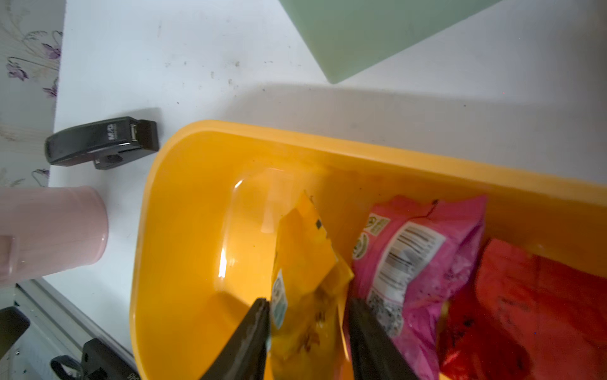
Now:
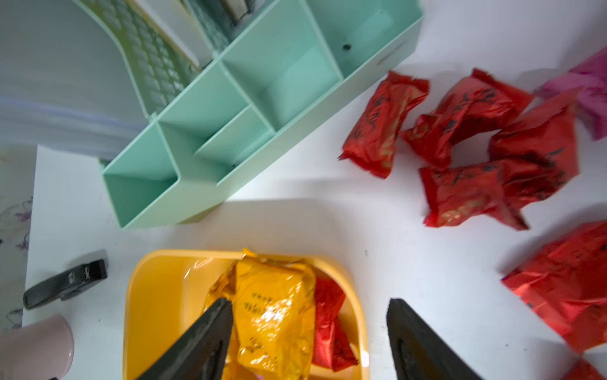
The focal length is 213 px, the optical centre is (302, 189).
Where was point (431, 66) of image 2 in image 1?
out of view
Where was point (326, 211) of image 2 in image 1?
out of view
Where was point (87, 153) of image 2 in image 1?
out of view
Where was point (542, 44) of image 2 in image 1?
out of view
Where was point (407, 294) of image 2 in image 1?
out of view
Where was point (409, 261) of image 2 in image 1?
out of view
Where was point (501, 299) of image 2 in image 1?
out of view
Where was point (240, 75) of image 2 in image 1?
out of view
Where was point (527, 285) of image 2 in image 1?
out of view
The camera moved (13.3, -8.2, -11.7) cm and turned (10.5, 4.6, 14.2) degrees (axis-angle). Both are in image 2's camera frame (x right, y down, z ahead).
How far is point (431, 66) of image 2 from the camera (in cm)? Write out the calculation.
Same point in image 1: out of view, so can't triangulate
Depth by eye ≈ 21.5 cm
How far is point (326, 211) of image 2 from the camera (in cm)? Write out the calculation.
Same point in image 1: out of view, so can't triangulate
Depth by eye ≈ 23.2 cm
